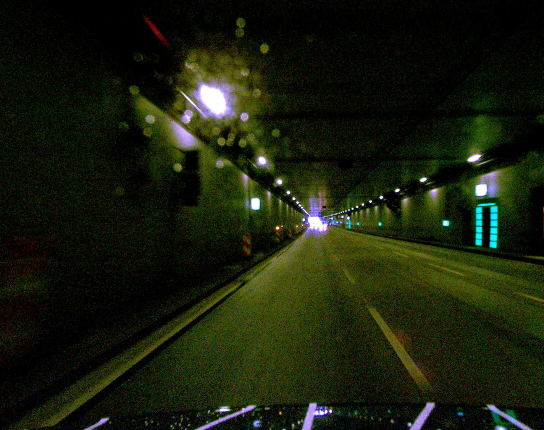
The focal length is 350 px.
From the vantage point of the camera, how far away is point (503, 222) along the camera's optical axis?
51.1ft

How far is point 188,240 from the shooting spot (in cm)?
978

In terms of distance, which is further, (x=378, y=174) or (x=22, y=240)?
(x=378, y=174)

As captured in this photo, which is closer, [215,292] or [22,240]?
[22,240]

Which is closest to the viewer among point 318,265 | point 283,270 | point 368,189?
point 283,270

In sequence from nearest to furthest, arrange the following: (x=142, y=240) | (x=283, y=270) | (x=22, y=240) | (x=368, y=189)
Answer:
(x=22, y=240)
(x=142, y=240)
(x=283, y=270)
(x=368, y=189)

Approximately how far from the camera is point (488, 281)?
8499 millimetres

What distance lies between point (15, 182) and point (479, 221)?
779 inches

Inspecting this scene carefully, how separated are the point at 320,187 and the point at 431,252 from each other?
55.6ft

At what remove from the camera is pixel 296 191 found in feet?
119

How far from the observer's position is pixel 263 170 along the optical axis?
21769mm

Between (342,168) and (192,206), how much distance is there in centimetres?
1356

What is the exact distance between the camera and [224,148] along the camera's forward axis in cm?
1343

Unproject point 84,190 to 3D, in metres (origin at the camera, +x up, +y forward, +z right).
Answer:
(0.36, 5.69, -2.81)

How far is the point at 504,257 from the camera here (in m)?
13.2

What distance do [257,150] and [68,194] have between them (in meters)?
11.2

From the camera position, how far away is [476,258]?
13.3m

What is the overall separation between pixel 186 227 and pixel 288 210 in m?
32.2

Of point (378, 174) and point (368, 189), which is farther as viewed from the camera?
point (368, 189)

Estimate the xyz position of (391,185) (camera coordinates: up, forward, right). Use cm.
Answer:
(280, 3159, 1124)

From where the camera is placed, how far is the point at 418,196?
2943cm

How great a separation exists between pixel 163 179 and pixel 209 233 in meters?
3.59

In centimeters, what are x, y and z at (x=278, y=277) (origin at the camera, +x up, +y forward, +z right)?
(-209, 1169, 26)
